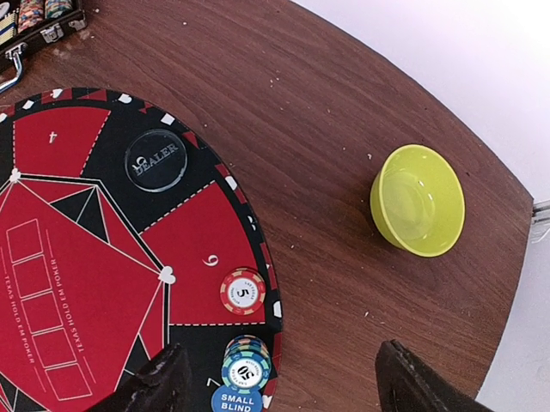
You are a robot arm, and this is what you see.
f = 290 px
Is the width of the red-edged chip above 6 centimeters? Reply YES or NO.
=> NO
As seen in the photo, which lies farther from the camera: the blue disc seen at (228, 399) or the lime-green bowl?
=> The lime-green bowl lies farther out.
